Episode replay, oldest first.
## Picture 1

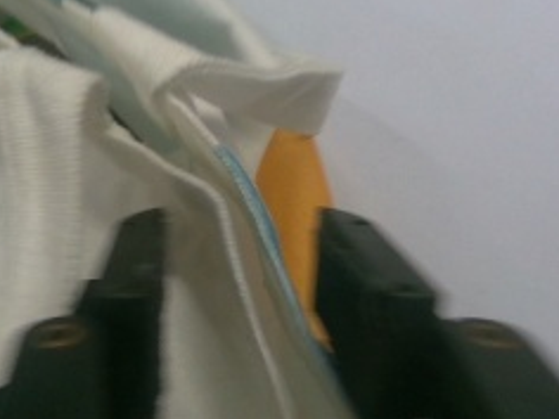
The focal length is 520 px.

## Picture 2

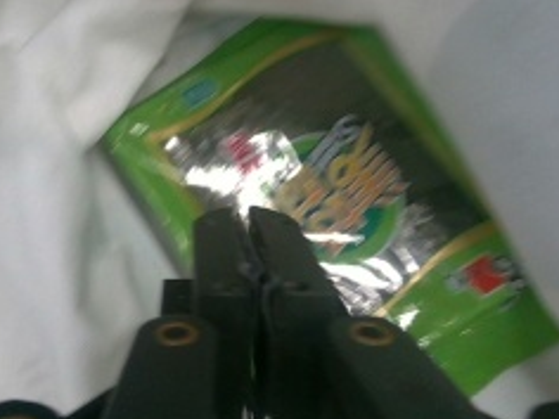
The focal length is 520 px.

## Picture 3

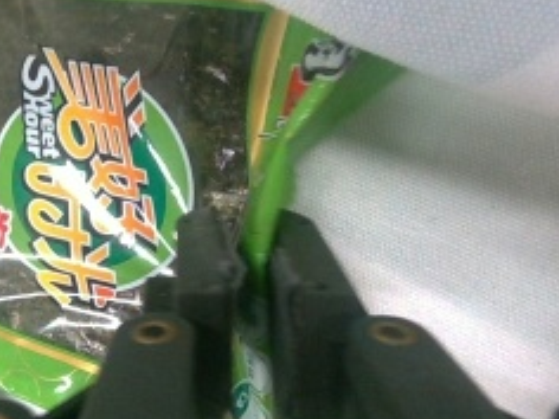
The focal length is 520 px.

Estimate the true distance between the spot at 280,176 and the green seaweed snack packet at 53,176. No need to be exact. 56mm
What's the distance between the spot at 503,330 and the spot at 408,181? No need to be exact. 34mm
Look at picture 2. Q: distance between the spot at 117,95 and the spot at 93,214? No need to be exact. 45mm
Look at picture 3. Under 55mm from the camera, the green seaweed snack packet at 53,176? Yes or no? No
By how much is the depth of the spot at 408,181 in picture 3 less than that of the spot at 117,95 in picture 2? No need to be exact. 69mm
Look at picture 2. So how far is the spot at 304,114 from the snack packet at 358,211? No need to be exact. 41mm
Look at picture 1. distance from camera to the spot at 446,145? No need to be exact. 261mm
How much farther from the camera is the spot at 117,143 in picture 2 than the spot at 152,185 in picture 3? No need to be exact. 89mm
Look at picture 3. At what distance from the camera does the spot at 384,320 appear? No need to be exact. 73mm
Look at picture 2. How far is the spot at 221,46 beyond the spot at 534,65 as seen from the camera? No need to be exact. 47mm
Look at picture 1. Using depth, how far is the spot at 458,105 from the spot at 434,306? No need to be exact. 219mm
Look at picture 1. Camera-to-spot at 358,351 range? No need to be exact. 82mm
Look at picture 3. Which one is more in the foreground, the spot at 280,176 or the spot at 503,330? The spot at 280,176
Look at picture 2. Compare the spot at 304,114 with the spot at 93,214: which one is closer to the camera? The spot at 93,214
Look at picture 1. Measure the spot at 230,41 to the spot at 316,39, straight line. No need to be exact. 108mm
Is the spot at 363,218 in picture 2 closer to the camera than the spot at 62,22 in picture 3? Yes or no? No
